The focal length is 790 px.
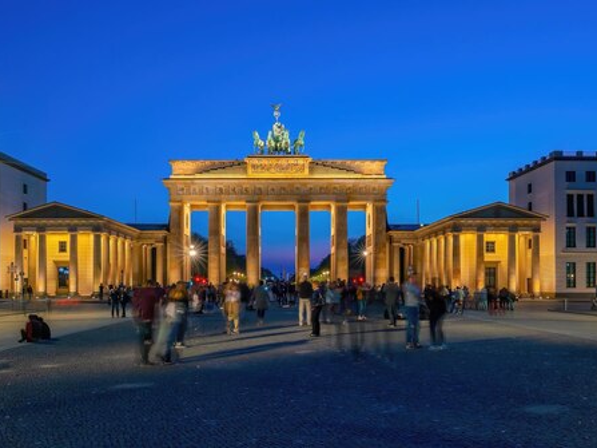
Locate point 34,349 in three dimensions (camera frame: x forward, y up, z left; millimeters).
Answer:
(22269, -3547, 7466)

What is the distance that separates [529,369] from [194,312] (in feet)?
106

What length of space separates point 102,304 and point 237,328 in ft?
128

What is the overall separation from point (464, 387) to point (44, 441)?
24.8ft

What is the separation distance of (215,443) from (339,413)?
2578mm

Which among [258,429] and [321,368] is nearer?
[258,429]

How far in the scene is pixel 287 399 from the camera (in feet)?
41.9

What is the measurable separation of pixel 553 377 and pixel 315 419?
6.37 metres

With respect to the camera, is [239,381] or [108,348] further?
[108,348]

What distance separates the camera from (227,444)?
934 cm

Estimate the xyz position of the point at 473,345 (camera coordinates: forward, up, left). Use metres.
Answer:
(22.97, -3.50, -5.03)

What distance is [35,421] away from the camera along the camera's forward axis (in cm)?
1082

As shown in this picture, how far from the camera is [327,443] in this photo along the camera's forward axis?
9454 millimetres

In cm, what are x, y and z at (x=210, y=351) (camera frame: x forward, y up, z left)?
(2155, -345, 240)

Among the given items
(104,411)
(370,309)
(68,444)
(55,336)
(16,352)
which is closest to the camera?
(68,444)

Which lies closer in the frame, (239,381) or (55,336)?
(239,381)

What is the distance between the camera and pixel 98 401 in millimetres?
12591

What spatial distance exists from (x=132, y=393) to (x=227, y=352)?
25.1 feet

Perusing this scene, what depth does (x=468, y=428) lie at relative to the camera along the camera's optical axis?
10314mm

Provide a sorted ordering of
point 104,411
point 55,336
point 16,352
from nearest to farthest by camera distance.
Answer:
point 104,411, point 16,352, point 55,336

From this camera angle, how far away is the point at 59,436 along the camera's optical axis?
986 centimetres

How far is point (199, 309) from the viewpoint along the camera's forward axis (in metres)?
45.3

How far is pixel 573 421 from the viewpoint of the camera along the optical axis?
10.8m
